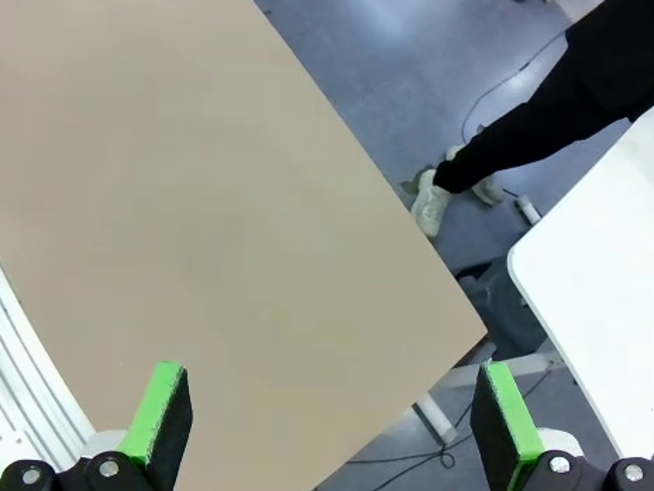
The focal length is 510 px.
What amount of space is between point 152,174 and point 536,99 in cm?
118.4

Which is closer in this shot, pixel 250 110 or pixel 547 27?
pixel 250 110

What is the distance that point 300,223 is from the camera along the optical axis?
0.789 m

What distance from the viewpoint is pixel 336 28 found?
7.094ft

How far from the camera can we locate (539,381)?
76.65 inches

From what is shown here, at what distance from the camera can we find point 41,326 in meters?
0.602

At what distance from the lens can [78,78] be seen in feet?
2.382

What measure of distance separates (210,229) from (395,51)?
1.819 meters

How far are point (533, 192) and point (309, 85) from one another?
173.4 centimetres

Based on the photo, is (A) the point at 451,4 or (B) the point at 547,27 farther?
(B) the point at 547,27

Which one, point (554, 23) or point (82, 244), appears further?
point (554, 23)

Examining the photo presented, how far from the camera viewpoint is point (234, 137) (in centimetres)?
79.2

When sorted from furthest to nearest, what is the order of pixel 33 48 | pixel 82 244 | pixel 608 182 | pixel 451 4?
pixel 451 4 → pixel 608 182 → pixel 33 48 → pixel 82 244

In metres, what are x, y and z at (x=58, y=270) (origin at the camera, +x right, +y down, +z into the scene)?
(-0.366, 0.034, 0.633)

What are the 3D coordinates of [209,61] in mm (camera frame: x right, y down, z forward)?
(-200, -315, 822)

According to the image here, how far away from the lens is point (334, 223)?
0.810 m

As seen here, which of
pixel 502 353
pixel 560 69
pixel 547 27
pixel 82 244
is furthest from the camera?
pixel 547 27

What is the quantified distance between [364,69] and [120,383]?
1.842m

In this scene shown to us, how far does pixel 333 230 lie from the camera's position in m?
0.805

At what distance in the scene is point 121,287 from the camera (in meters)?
0.661

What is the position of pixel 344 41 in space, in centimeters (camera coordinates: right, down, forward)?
(8.1, -90.4, 215.2)

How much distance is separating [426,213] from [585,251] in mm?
939

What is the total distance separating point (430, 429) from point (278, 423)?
4.057 feet
